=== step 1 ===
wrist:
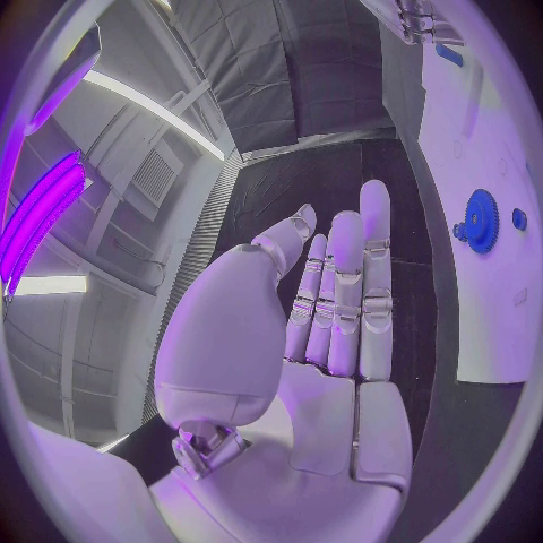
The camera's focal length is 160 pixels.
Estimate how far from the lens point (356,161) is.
32.7 inches
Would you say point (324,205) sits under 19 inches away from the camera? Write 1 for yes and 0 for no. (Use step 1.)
0
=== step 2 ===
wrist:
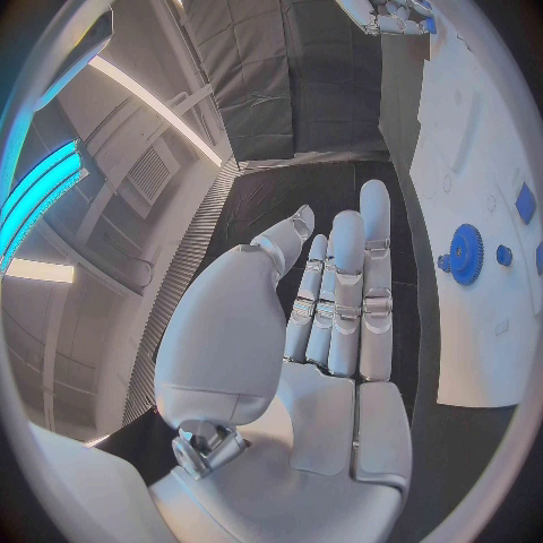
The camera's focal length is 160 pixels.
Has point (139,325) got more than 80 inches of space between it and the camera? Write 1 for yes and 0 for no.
0
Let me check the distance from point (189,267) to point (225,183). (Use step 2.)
30.9 inches
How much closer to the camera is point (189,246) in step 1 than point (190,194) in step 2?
12.6 inches
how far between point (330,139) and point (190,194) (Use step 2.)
62.2 inches
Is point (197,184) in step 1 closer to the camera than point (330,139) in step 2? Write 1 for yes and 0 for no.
0
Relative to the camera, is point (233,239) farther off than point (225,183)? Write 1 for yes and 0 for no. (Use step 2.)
0
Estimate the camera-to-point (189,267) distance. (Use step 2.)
43.3 inches
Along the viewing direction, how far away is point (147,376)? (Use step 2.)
33.0 inches
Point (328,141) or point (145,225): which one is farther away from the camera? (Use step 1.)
point (145,225)
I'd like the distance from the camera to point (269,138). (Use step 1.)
43.3 inches
